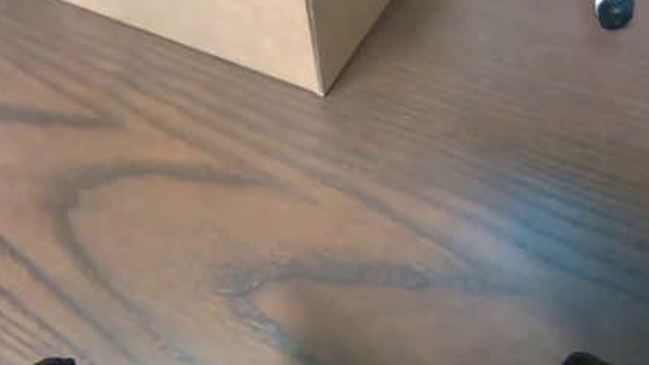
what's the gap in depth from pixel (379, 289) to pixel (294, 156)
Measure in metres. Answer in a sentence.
Along the optical axis, pixel (294, 156) lies beyond pixel (379, 289) by 0.035 m.
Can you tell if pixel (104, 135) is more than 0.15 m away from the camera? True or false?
True
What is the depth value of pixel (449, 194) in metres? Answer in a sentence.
From the lens, pixel (449, 194) is about 0.208 m away.
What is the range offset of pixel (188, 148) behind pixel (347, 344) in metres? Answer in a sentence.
Seen from the camera, pixel (188, 148) lies further off than pixel (347, 344) by about 0.052 m.
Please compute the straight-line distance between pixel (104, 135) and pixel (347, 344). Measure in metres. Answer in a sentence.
The actual distance between pixel (104, 135) and pixel (347, 344) is close to 0.153 m.
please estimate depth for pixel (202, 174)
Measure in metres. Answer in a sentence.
In this image, the depth of pixel (202, 174) is roughly 0.225 m.
